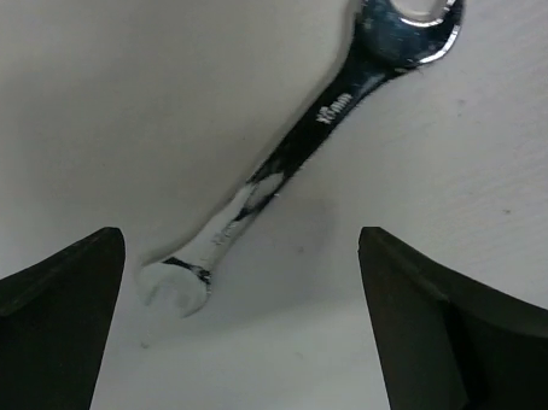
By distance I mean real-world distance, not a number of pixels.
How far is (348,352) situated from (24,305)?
15.4 cm

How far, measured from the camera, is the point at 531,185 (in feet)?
0.550

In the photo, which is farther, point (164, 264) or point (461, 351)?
point (164, 264)

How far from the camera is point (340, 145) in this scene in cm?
16.0

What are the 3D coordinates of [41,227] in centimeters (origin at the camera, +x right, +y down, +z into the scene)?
(-8.9, 0.9, 17.8)

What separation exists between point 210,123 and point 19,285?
0.080m

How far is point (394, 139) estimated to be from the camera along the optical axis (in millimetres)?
159

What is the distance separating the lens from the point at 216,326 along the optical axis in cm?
20.3

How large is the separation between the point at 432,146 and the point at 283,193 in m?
0.054

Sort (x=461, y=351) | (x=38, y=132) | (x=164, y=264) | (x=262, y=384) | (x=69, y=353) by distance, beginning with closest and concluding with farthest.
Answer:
1. (x=461, y=351)
2. (x=69, y=353)
3. (x=38, y=132)
4. (x=164, y=264)
5. (x=262, y=384)

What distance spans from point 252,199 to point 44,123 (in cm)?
7.6

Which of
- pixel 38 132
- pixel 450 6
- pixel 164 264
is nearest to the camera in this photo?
pixel 450 6

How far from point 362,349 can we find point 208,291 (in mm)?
73

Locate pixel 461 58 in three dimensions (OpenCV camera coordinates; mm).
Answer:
(58, -45, 145)

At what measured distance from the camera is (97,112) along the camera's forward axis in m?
0.154

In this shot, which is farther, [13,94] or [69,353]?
[13,94]

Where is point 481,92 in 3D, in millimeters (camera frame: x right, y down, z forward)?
(66, -36, 150)

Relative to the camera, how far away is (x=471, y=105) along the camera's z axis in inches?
6.01

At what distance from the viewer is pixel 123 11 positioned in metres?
0.137

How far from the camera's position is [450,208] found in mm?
173

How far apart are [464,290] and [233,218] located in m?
0.097

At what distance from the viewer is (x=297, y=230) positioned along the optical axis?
0.178m
